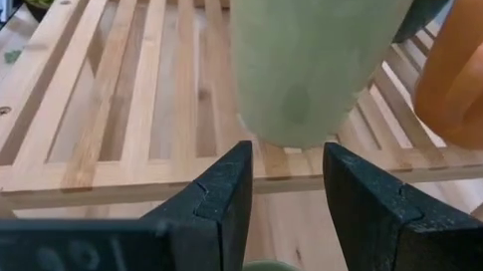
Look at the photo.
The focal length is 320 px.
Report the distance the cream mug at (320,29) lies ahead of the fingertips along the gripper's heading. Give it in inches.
2.1
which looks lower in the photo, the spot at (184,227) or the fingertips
the spot at (184,227)
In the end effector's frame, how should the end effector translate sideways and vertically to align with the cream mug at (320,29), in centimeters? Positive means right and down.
[1.7, -3.5]
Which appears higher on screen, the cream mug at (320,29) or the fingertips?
the cream mug at (320,29)
